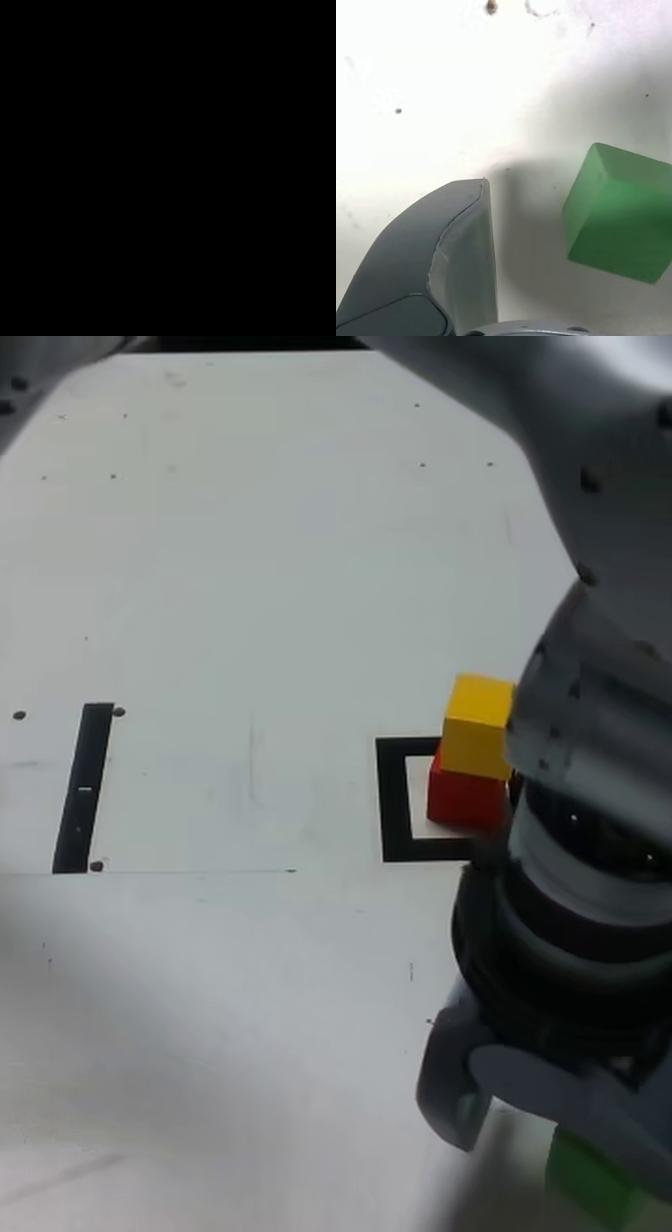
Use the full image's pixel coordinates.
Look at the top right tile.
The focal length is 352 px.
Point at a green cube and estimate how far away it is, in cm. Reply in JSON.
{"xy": [632, 212], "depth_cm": 13.0}
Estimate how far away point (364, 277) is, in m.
0.082
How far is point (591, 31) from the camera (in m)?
0.138
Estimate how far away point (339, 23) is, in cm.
14.7
